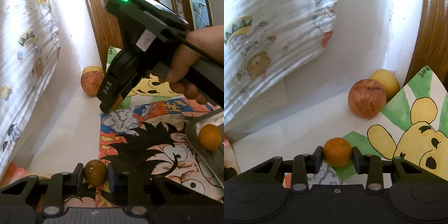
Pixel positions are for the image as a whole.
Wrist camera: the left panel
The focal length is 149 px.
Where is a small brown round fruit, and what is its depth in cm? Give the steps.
Location: (95, 172)
Edges: (95, 186), (96, 159)
Size in pixels = √((96 - 95)² + (186 - 159)²) = 27 px
Real size ≈ 2.7 cm
Depth = focal length · real size / size in pixels = 149 · 2.7 / 27 = 14.9 cm
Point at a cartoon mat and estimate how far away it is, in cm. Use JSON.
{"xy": [142, 144], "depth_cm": 19.3}
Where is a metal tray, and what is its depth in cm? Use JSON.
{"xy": [214, 120], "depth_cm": 17.6}
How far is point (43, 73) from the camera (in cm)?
21.4
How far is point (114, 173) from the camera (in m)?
0.111
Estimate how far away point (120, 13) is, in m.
0.103
